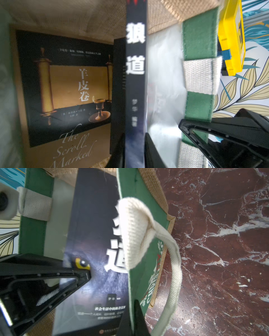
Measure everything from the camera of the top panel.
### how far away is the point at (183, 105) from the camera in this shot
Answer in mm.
128 mm.

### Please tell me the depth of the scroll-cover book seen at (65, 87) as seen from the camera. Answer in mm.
130 mm.

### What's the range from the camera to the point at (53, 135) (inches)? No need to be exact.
5 in.

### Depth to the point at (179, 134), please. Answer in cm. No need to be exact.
14 cm.

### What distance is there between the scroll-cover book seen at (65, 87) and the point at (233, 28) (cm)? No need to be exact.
58 cm.

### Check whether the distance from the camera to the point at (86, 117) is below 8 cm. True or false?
False.

